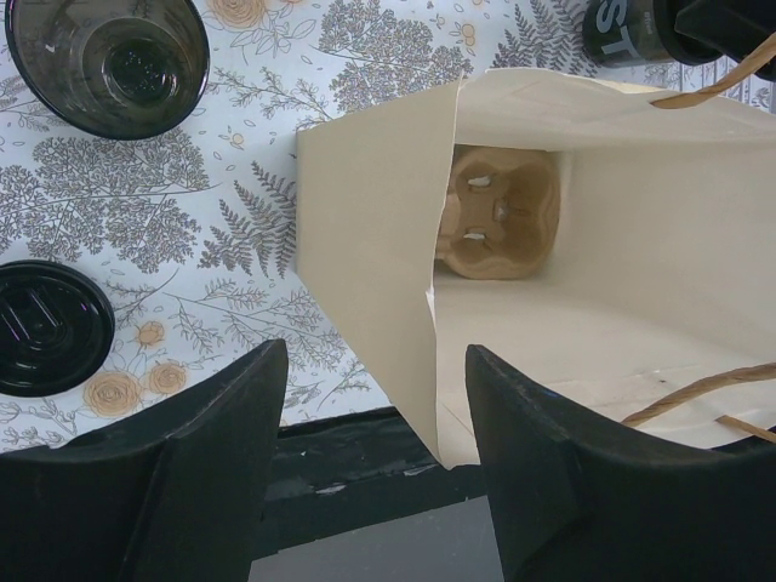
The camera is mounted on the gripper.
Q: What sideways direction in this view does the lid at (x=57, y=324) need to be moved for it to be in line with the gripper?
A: right
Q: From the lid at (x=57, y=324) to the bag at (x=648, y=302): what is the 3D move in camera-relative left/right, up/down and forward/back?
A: 40.2 centimeters right, then 1.5 centimeters up, then 0.0 centimeters forward
